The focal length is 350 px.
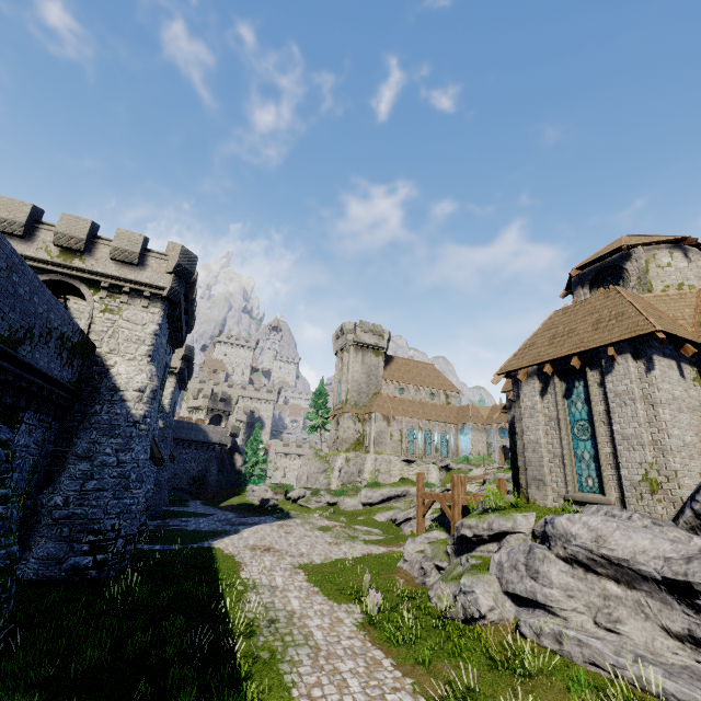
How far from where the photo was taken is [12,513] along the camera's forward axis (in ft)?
34.4

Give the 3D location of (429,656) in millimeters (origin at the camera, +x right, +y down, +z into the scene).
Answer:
(2248, 8666, 9922)

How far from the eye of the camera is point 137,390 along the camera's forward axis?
18.0 meters

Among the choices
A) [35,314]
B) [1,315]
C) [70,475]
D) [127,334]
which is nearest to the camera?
[1,315]

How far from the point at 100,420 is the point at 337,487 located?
34.8 meters

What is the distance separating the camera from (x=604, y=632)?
9.12m

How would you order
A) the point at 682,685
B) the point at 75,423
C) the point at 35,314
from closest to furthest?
the point at 682,685, the point at 35,314, the point at 75,423

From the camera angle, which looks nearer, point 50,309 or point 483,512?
point 50,309

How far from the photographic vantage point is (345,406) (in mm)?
52719

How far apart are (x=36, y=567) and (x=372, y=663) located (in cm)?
1447

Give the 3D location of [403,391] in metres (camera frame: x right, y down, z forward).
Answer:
(8.67, 6.71, 57.22)

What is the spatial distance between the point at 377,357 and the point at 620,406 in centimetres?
4481

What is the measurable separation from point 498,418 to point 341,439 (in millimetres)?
23543

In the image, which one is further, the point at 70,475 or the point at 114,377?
the point at 114,377

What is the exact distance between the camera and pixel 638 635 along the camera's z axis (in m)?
8.70

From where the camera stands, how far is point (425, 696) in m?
8.30

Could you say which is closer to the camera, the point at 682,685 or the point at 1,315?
the point at 682,685

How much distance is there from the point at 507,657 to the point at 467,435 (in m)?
46.0

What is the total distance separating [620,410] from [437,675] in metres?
10.1

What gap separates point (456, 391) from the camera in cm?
6078

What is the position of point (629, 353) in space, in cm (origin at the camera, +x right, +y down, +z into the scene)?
(989, 10, 1243)

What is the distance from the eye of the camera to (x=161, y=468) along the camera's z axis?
3438 cm

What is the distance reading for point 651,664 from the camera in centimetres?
802
